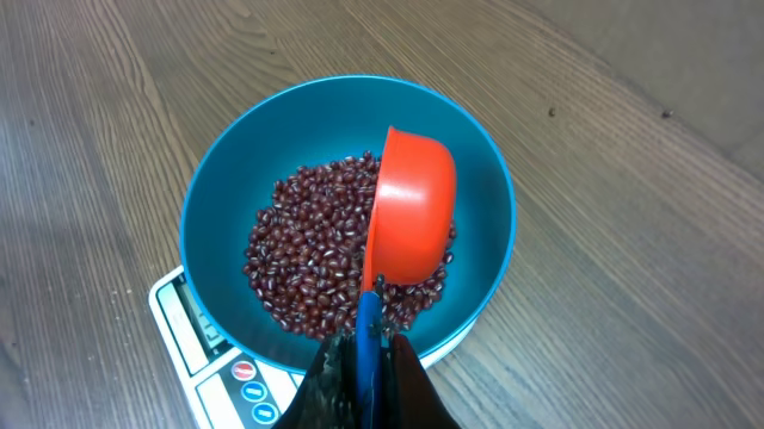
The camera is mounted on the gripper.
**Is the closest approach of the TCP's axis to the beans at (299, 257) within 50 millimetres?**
no

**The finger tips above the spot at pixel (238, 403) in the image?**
Yes.

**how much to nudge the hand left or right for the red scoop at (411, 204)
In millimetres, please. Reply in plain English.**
11 millimetres right to line up with the red scoop at (411, 204).

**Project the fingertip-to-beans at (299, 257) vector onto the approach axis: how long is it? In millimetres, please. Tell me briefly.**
125 millimetres more.

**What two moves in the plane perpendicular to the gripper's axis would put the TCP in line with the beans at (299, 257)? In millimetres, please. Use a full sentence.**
It's 48 millimetres left and 48 millimetres down in the gripper's frame.

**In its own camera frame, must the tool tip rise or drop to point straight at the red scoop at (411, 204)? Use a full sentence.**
It has to go up to point at the red scoop at (411, 204).

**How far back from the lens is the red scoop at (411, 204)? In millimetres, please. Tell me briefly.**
129 millimetres.

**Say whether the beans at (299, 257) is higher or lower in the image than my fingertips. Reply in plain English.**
In the image, the beans at (299, 257) appears higher than the fingertips.

